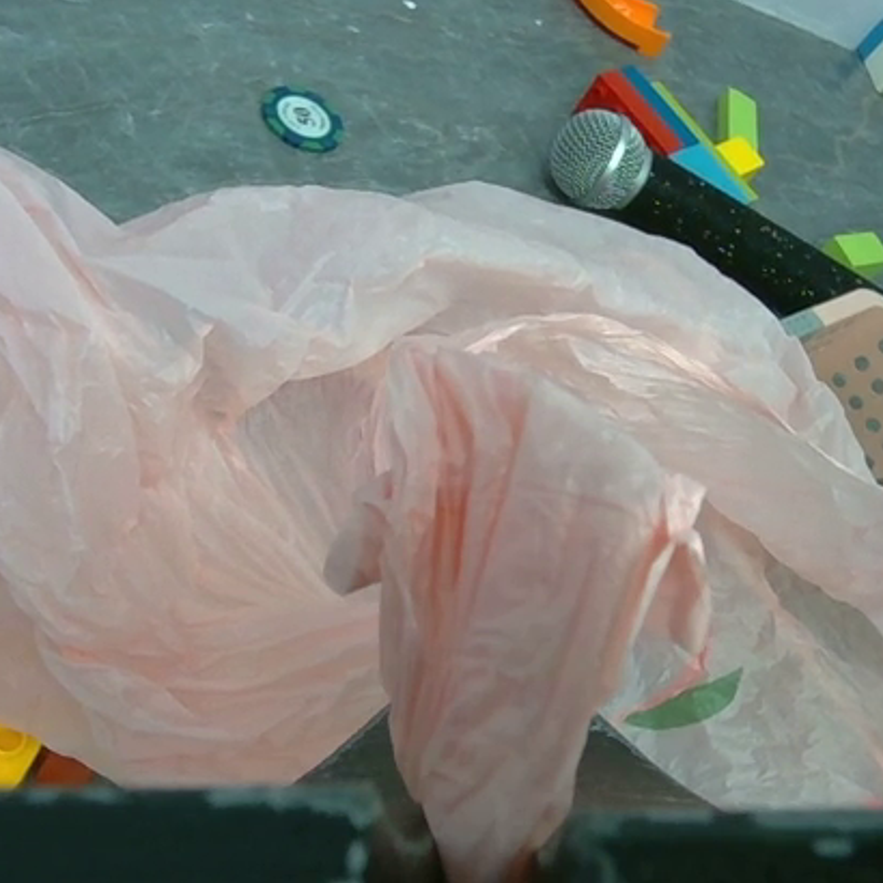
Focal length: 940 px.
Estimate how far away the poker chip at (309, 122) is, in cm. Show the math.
Actual span ≈ 3.8 cm
Edge pixels: (264, 100), (340, 137)
Apparent span = √((340 - 264)² + (137 - 100)²) = 85 px
Depth = focal length · actual span / apparent span = 940 · 3.8 / 85 = 42.0 cm
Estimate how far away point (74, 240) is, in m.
0.18
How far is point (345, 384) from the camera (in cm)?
21.4
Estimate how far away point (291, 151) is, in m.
0.44
